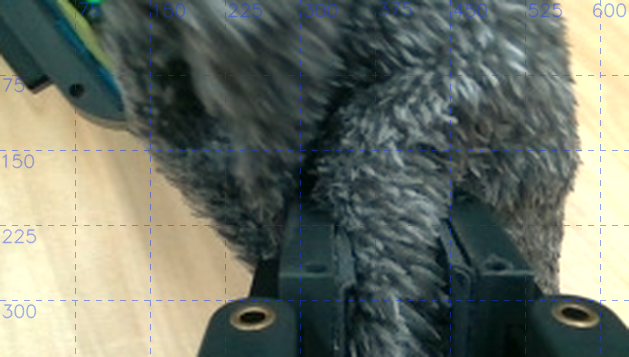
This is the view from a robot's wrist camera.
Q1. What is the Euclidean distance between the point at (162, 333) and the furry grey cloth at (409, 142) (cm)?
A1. 13.5

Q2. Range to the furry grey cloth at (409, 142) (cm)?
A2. 8.2

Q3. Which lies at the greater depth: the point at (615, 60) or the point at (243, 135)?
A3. point at (615, 60)

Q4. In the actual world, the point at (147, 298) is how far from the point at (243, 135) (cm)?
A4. 12.7

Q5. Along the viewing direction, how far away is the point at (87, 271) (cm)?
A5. 19.6

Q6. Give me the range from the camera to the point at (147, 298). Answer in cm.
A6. 19.1

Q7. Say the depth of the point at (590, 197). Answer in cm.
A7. 21.5

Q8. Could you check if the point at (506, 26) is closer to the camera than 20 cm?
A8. yes

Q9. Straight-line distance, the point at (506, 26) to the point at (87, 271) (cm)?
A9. 16.8

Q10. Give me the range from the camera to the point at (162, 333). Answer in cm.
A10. 18.4

